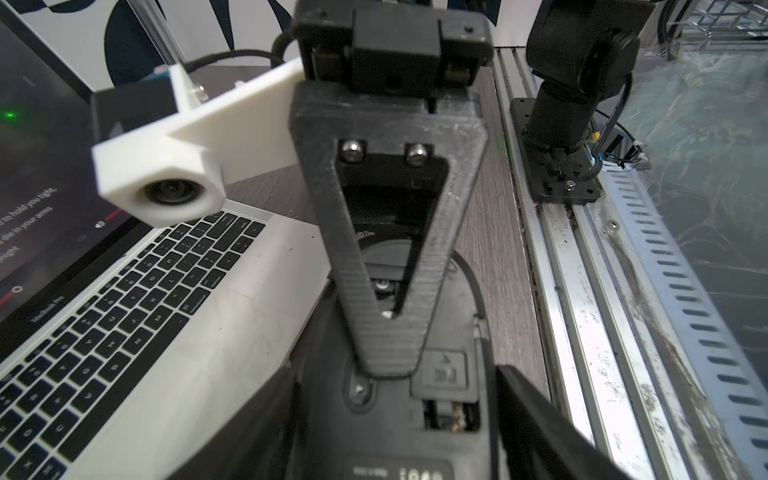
Query: For this image, determine the depth of the laptop @ (150, 322).
A) 39.2 centimeters
B) 22.4 centimeters
Result: B
Query: right shift needed to reach the laptop @ (150, 322)?
A) No
B) Yes
Result: A
